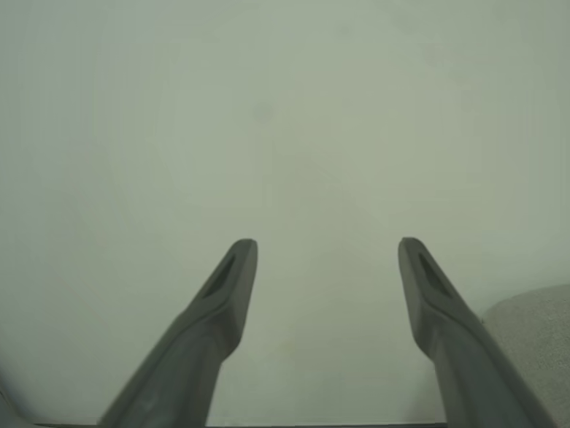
Q: Relative to the camera, is point (x=452, y=98) nearer than point (x=349, y=218)? Return a boolean.
A: true
Q: Is point (x=494, y=60) or point (x=474, y=219) the nearer one?
A: point (x=494, y=60)
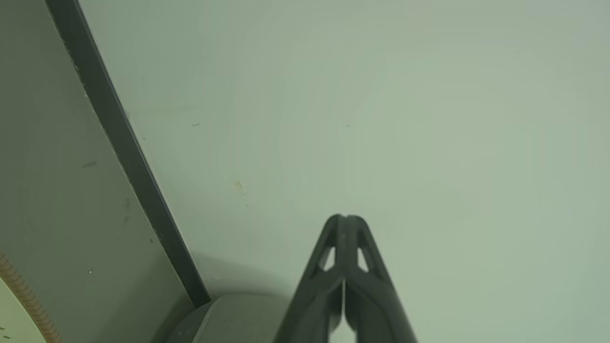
Q: Relative to the camera, is point (x=531, y=294) nearer than point (x=352, y=13)? Return a boolean.
A: false
Q: Is point (x=443, y=261) or point (x=17, y=82) the nearer one?
A: point (x=17, y=82)
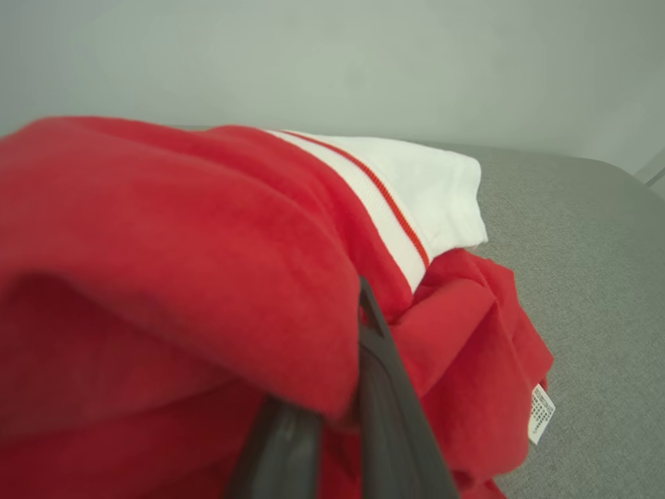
Q: Relative to the camera, is the seat seen at (x=605, y=277) nearer than point (x=212, y=108)? Return a boolean.
A: true
Q: Is point (x=514, y=53) or point (x=84, y=94) the nearer one?
A: point (x=84, y=94)
